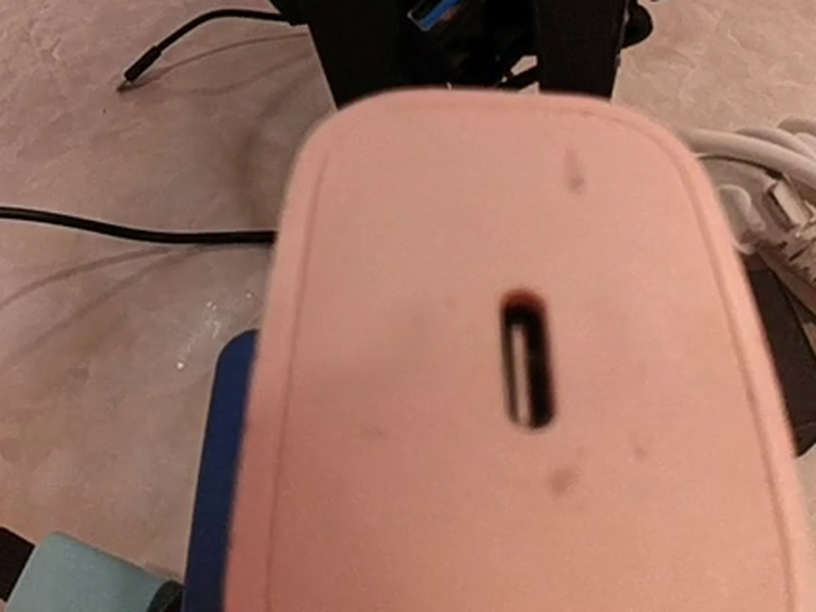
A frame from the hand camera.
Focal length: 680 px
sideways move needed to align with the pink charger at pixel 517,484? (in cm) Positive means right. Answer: +0.3
